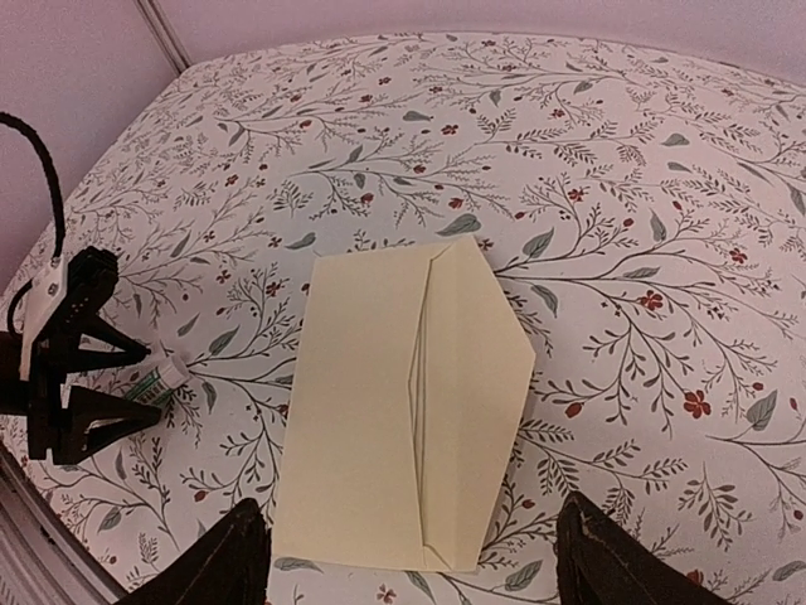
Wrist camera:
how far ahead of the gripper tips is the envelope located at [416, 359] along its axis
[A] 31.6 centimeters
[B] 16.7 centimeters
B
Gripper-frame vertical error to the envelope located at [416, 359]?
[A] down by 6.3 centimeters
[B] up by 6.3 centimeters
A
